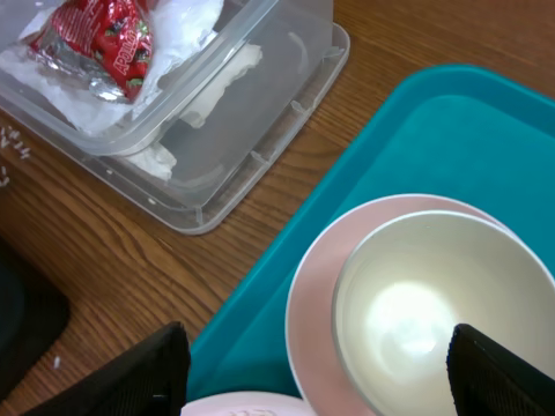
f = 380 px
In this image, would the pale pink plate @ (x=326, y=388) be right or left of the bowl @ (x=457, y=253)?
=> left
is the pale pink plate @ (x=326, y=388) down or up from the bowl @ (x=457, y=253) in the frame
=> down
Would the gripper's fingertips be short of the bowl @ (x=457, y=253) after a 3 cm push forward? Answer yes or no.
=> yes
